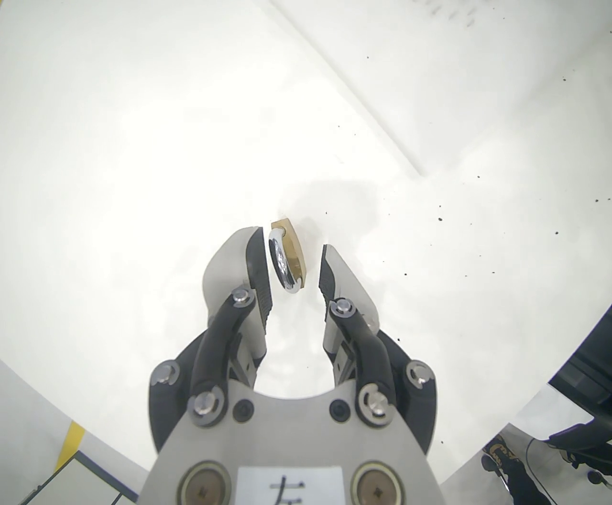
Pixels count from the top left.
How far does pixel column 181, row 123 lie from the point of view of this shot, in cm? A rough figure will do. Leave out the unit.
16
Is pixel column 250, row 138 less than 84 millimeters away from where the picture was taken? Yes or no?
No
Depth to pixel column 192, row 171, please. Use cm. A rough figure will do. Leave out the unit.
17
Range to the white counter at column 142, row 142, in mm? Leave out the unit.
166
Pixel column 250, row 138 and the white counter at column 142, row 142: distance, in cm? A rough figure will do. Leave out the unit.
8
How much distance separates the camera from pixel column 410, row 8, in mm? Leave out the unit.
134
